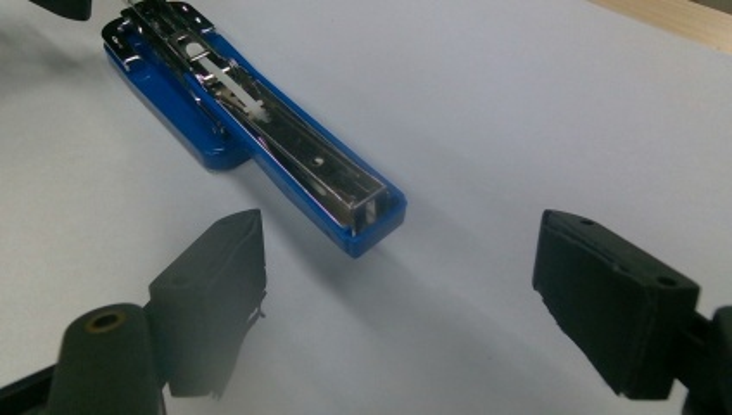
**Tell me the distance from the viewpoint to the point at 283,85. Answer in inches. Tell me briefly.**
Depth: 8.1 inches.

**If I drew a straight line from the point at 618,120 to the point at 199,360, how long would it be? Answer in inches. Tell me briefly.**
approx 8.3 inches

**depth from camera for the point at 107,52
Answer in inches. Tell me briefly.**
It's about 8.2 inches away.

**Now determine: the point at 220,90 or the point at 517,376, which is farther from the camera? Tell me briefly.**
I think the point at 220,90.

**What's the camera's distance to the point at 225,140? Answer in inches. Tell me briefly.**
Somewhere near 6.5 inches.

